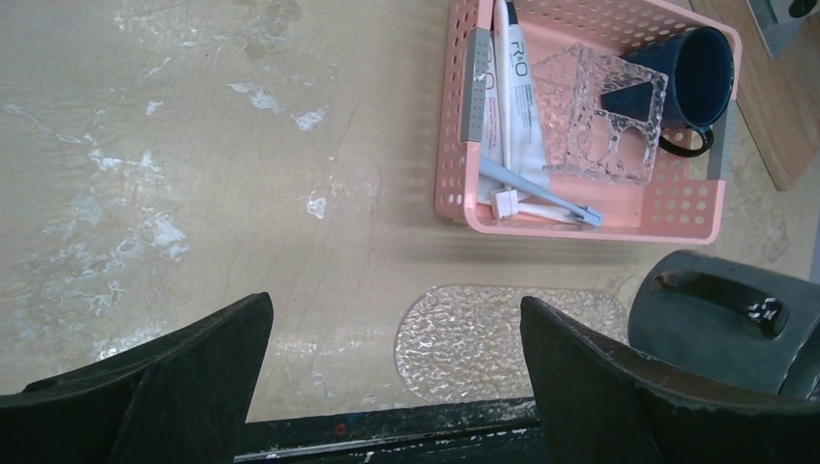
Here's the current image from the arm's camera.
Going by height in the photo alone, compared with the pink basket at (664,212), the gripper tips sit lower.
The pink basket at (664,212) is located 42.8 centimeters from the end effector's fingertips.
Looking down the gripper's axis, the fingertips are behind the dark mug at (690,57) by 32.0 centimeters.
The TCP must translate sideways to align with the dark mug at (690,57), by 27.9 centimeters to the right.
